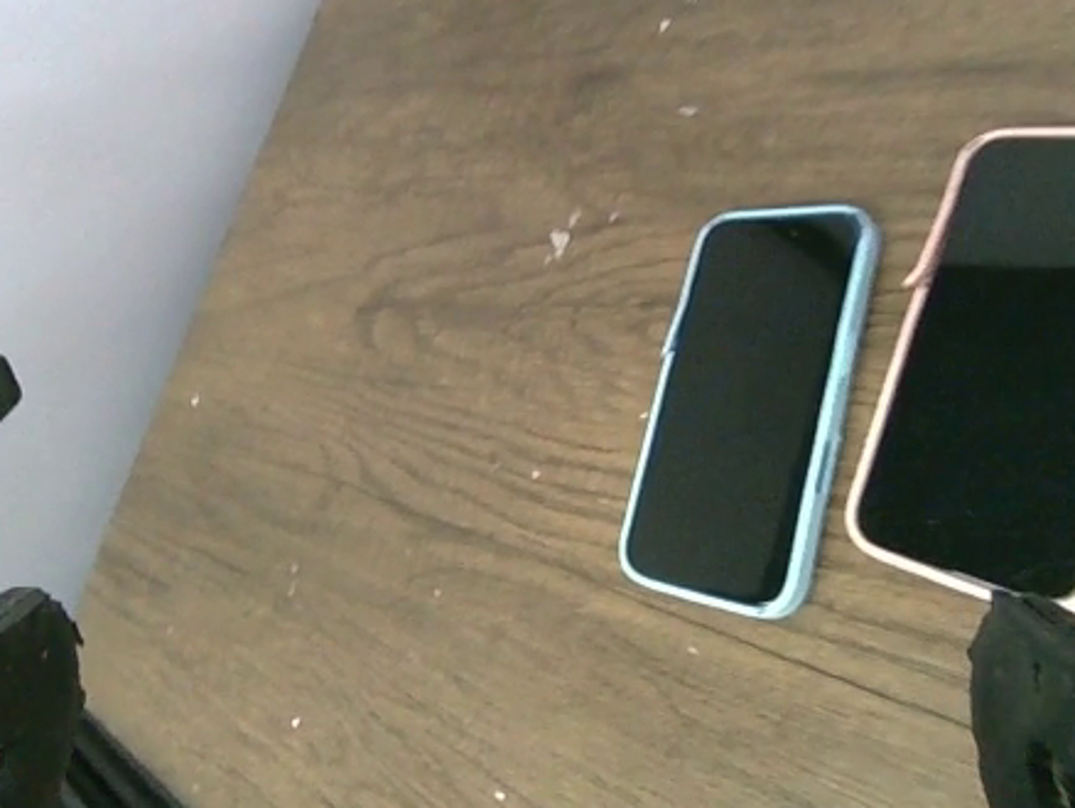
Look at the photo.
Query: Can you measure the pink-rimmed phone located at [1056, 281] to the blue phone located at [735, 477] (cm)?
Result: Approx. 12.3 centimetres
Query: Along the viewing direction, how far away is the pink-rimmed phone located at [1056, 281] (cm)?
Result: Approx. 29.5 centimetres
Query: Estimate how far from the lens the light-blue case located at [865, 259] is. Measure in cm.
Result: Approx. 34.2 centimetres
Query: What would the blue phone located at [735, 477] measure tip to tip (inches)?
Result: Approx. 6.0 inches
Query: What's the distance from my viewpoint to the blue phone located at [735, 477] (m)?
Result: Approx. 0.346 metres
